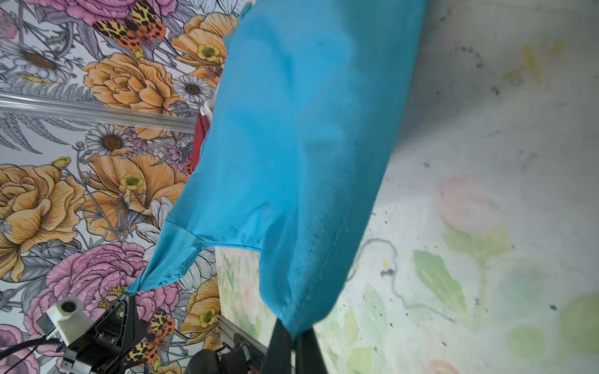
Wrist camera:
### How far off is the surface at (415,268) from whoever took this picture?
It's about 193 millimetres away.

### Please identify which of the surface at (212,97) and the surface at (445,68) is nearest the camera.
The closer one is the surface at (445,68).

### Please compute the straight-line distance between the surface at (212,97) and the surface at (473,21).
799 millimetres

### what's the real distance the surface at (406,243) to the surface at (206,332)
Somewhere around 832 millimetres.

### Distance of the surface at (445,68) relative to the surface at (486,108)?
They're about 45 millimetres apart.

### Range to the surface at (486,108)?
Roughly 148 millimetres.

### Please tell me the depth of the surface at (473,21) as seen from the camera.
I'd say 152 millimetres.

